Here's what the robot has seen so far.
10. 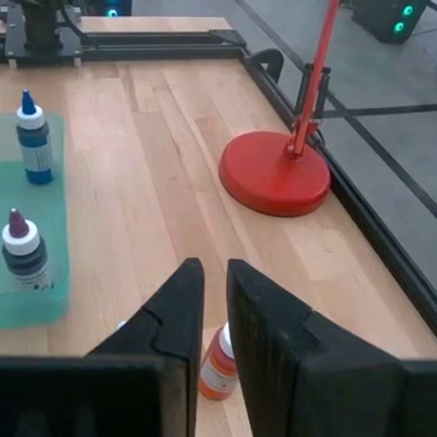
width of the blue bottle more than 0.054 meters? Nope
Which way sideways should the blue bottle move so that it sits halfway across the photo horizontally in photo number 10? Right
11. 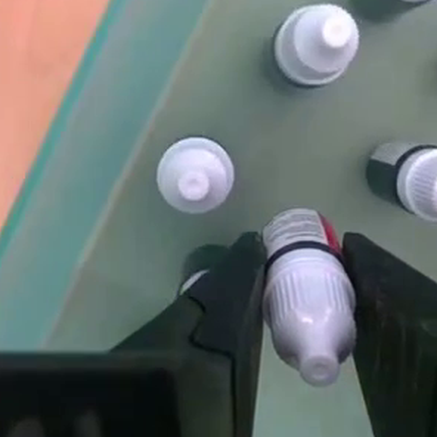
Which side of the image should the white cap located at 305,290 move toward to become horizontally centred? Left
